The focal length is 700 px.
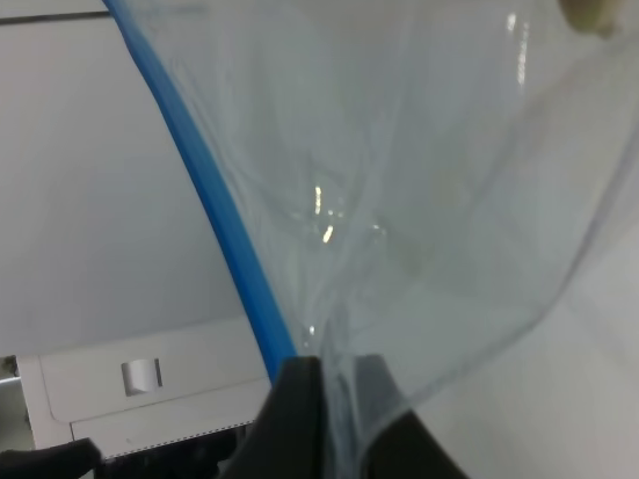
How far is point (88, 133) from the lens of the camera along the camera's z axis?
65.5cm

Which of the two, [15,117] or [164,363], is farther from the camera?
[164,363]

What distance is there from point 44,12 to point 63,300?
0.28 metres

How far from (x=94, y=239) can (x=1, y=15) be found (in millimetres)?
221

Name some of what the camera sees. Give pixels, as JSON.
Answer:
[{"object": "blue strip", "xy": [211, 203]}]

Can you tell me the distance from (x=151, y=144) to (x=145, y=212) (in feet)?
0.23

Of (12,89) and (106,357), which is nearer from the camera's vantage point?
(12,89)

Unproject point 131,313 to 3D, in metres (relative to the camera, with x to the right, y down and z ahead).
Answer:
(-0.201, 0.079, 0.746)

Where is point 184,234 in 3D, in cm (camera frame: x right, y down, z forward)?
(-14.0, -0.5, 72.4)

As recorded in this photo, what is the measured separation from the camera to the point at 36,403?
892mm

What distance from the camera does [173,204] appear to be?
706 mm

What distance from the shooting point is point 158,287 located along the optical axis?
2.432 feet

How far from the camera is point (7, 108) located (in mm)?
626

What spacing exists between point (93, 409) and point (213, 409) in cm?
16.1

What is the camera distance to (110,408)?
0.93 metres

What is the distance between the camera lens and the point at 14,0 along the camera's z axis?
595 millimetres

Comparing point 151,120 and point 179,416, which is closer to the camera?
point 151,120

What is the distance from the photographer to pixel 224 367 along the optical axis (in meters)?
0.96
